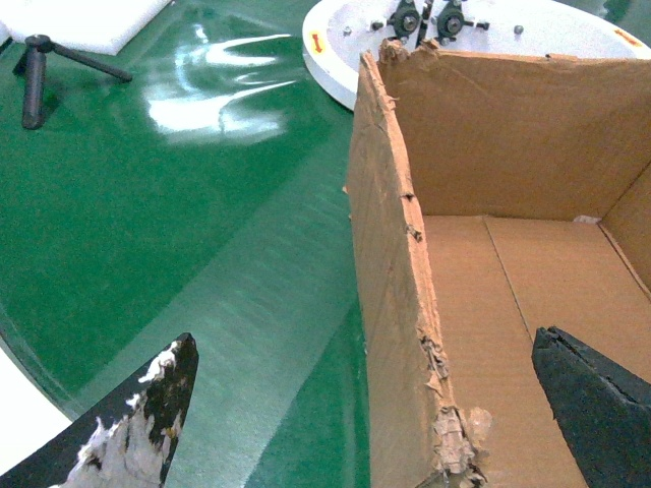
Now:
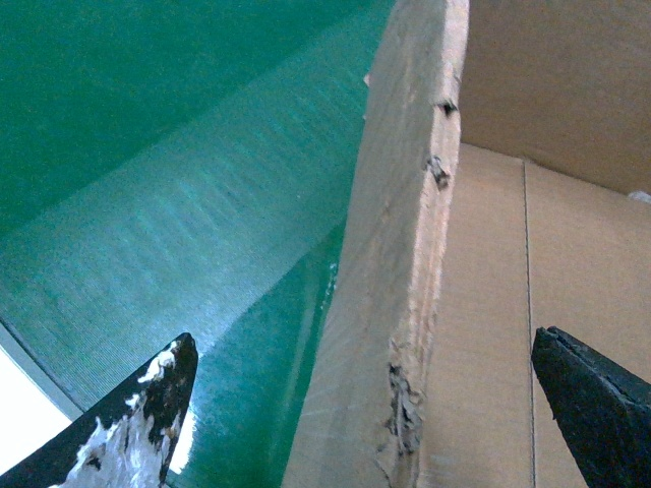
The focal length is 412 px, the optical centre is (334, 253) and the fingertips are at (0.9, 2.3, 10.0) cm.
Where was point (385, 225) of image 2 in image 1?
[392, 277]
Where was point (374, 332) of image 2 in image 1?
[406, 336]
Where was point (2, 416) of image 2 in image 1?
out of view
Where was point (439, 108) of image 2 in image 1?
[404, 197]
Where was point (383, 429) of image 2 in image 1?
[427, 371]
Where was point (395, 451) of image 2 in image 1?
[436, 378]
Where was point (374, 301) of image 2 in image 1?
[400, 323]
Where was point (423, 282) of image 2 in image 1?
[424, 292]
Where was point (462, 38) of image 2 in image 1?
[404, 155]
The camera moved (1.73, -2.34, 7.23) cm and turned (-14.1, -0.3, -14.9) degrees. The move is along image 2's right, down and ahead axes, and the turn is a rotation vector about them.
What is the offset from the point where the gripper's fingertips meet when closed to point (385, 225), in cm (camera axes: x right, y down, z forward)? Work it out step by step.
In image 1: (392, 277)
Lens distortion: small
Without the rotation = (392, 277) rotated by (14.1, 0.3, 14.9) degrees = (400, 191)
Parallax in y = 191 - 225 = -34 px
Pixels from centre = 191 - 253 = -62 px
Depth = (focal length * move down - pixels from centre * move ahead) / parallax = (412 * (-2.34) - (-62) * 7.23) / (-34) = (-964.08 - (-448.26)) / (-34) = -515.82 / (-34) = 15.2 cm
Right of the camera = (x - centre x) * depth / focal length = (385 - 334) * 15.2 / 412 = 1.9 cm
Down from the camera = (y - centre y) * depth / focal length = (225 - 253) * 15.2 / 412 = -1.0 cm
From the fingertips = (right, down, depth) - fingertips = (1.9, -1.0, 15.2) - (0.9, 2.3, 10.0) = (1.0, -3.3, 5.2) cm
Between the fingers? no
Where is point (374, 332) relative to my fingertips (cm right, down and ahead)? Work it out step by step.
In image 1: (406, 336)
Lens distortion: small
Without the rotation = (406, 336) rotated by (14.1, 0.3, 14.9) degrees = (396, 250)
Parallax in y = 250 - 332 = -82 px
Pixels from centre = 250 - 253 = -3 px
Depth = (focal length * move down - pixels from centre * move ahead) / parallax = (412 * (-2.34) - (-3) * 7.23) / (-82) = (-964.08 - (-21.69)) / (-82) = -942.39 / (-82) = 11.5 cm
Right of the camera = (x - centre x) * depth / focal length = (374 - 334) * 11.5 / 412 = 1.1 cm
Down from the camera = (y - centre y) * depth / focal length = (332 - 253) * 11.5 / 412 = 2.2 cm
From the fingertips = (right, down, depth) - fingertips = (1.1, 2.2, 11.5) - (0.9, 2.3, 10.0) = (0.2, -0.1, 1.5) cm
Between the fingers? maybe
